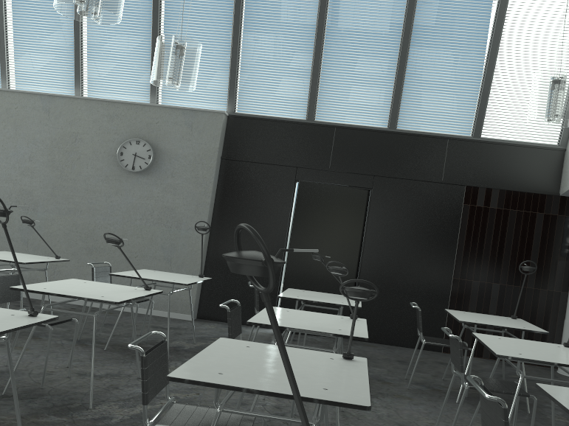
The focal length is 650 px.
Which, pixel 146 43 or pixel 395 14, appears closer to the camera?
pixel 395 14

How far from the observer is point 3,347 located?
5219 millimetres

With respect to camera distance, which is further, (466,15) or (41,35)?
(41,35)

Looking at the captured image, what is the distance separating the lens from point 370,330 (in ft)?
25.5

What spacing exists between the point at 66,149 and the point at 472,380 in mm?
6606

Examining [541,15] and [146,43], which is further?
[146,43]

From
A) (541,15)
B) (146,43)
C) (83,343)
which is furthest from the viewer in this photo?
(146,43)

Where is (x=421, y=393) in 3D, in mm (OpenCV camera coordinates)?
(1138, 1496, 5421)

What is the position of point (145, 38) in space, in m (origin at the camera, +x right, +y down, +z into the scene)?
(-1.69, -2.13, 8.00)

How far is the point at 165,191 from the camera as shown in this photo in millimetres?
7883

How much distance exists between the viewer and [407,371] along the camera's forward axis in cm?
591

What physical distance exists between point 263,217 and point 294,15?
242cm

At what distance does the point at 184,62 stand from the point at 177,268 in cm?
330

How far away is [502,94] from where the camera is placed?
7.56 m

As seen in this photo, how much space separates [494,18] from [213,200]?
12.7ft

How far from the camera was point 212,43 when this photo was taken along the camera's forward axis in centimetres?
788

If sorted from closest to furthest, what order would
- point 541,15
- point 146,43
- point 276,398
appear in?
point 276,398, point 541,15, point 146,43

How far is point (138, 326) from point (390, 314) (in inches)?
115

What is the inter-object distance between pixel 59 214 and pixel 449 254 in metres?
4.72

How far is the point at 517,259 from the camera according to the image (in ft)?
24.9

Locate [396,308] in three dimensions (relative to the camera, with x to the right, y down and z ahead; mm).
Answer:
(1328, 1131, 7740)

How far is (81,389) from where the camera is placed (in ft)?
14.1

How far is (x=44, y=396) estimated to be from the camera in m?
4.04
